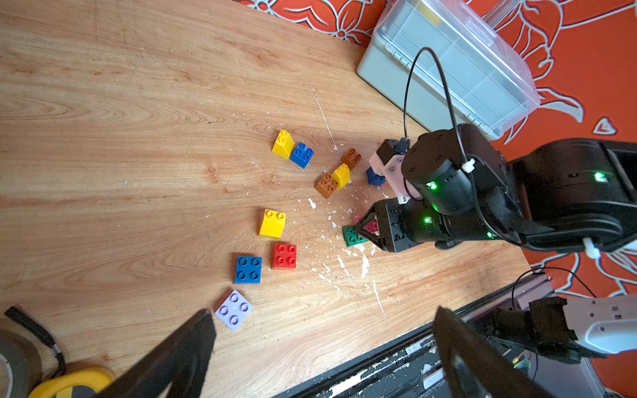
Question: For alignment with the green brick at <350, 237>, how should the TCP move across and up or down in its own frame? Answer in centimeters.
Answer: 5.1 cm to the right, 15.5 cm down

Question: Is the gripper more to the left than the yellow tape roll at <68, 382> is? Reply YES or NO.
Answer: NO

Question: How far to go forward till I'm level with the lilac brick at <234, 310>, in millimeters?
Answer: 117 mm

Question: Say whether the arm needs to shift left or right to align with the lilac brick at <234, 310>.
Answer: left

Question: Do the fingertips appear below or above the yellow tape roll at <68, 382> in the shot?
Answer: above

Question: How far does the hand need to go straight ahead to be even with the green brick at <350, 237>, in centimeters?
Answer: 25.5 cm

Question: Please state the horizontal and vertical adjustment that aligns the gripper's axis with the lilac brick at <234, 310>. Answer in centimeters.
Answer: 10.5 cm to the left, 15.1 cm down

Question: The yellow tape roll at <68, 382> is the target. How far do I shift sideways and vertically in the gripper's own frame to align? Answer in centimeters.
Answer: 22.2 cm to the left, 13.9 cm down

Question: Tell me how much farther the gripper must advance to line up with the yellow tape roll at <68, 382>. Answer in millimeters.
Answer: 42 mm

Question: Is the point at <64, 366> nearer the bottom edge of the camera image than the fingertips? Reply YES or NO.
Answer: YES

